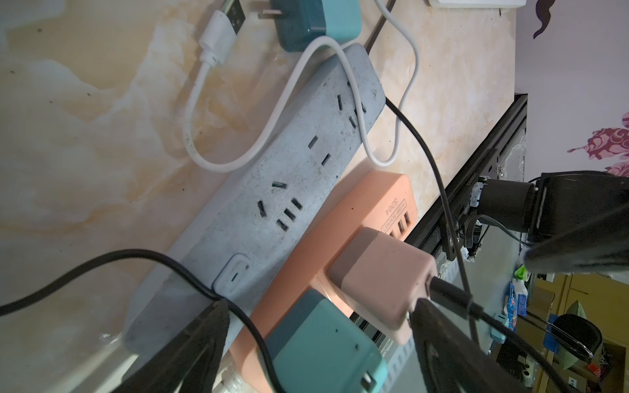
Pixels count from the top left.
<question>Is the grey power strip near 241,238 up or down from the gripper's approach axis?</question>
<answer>up</answer>
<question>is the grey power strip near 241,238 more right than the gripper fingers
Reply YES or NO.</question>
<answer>NO</answer>
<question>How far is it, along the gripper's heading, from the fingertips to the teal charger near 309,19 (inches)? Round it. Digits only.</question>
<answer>3</answer>
